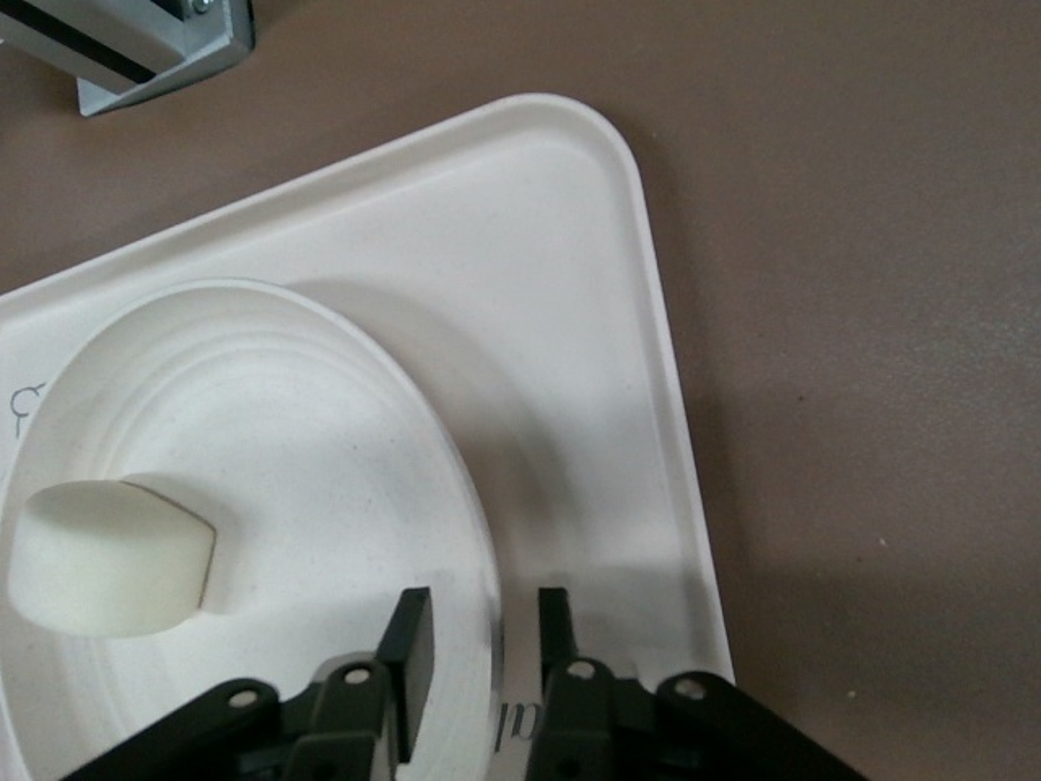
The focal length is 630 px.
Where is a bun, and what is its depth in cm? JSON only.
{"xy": [109, 558], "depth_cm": 18.2}
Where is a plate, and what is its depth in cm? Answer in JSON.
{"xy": [295, 423], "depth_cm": 19.5}
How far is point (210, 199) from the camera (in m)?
0.229
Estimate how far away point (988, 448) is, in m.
0.141
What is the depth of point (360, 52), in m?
0.207
